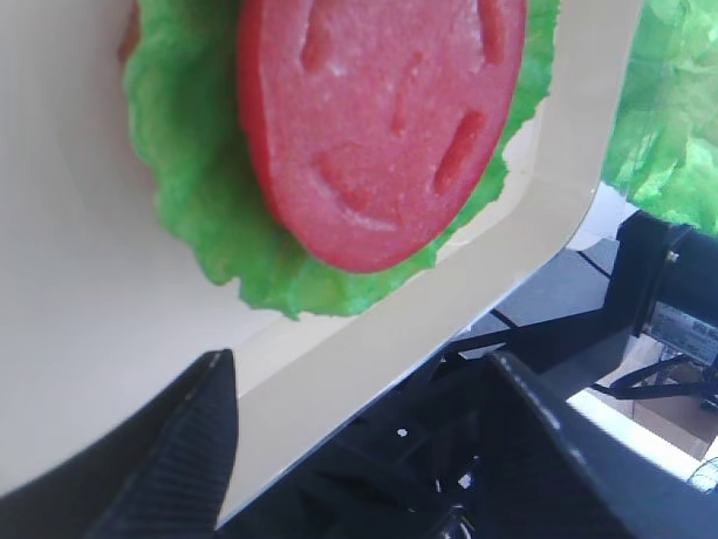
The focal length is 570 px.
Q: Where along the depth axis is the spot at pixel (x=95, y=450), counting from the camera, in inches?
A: ~3.2 inches
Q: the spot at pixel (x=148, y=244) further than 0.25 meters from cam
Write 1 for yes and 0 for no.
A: 0
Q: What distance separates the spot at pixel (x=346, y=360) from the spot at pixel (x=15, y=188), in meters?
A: ~0.112 meters
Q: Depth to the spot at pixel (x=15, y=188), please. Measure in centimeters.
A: ~10.4 centimeters
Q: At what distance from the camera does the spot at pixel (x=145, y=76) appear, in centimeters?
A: ~8.7 centimeters
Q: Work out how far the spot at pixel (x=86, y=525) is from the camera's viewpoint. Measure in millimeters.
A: ~63 millimeters
